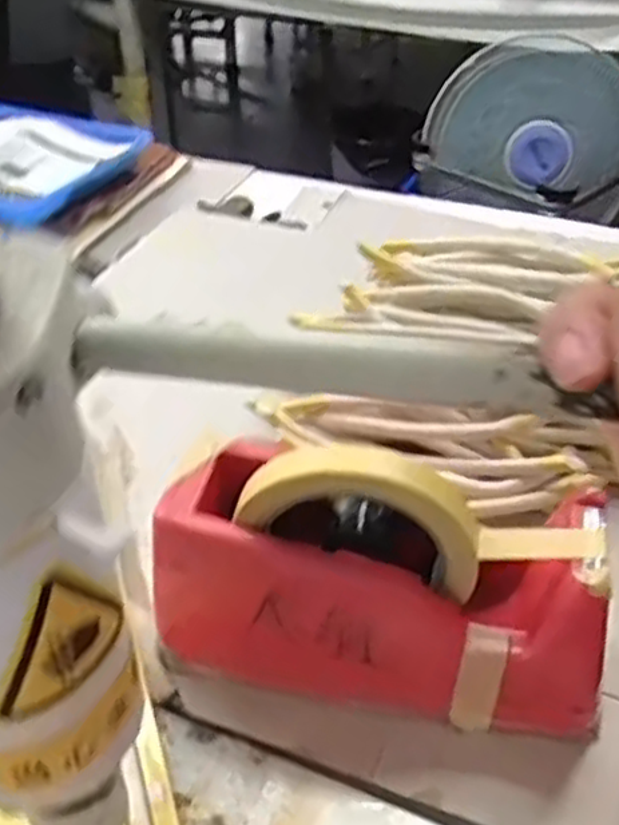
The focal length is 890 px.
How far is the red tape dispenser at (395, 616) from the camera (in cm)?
39.0
